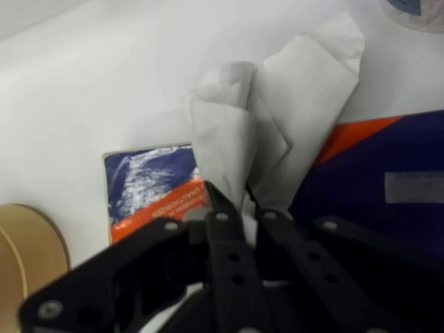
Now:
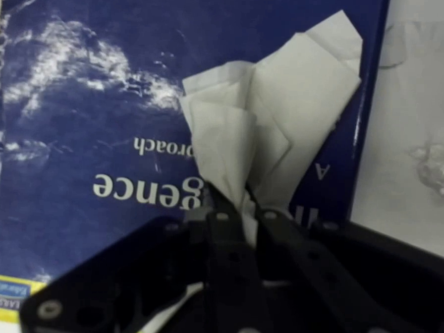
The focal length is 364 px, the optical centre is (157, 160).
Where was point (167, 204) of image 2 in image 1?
out of view
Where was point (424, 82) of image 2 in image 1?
out of view
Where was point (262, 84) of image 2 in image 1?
moved
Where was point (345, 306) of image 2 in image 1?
on the gripper
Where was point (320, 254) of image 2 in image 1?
on the gripper
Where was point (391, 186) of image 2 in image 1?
out of view
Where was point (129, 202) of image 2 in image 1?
out of view
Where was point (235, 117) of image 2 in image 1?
moved
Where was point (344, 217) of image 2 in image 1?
on the gripper
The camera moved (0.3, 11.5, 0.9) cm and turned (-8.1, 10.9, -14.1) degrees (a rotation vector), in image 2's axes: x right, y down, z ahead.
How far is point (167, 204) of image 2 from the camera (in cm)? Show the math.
Same point in image 1: out of view, so can't triangulate
Estimated depth: about 17.9 cm
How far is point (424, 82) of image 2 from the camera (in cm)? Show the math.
Same point in image 1: out of view, so can't triangulate
Estimated depth: about 20.1 cm
